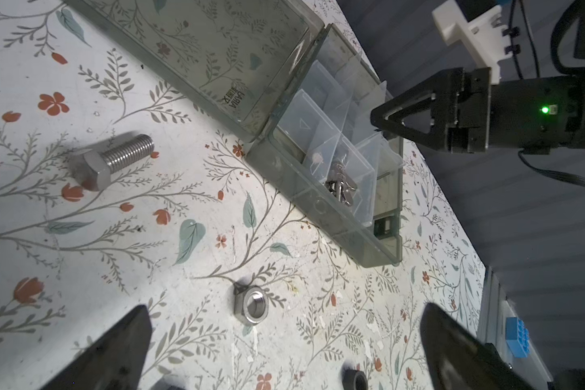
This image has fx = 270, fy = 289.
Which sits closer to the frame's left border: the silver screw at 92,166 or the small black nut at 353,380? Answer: the silver screw
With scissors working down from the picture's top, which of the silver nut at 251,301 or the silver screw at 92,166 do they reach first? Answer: the silver screw
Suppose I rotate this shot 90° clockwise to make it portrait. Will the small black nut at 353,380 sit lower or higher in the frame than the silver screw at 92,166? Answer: lower
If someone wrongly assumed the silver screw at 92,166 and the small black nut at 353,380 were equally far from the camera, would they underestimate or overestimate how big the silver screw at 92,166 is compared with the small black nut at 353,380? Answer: overestimate
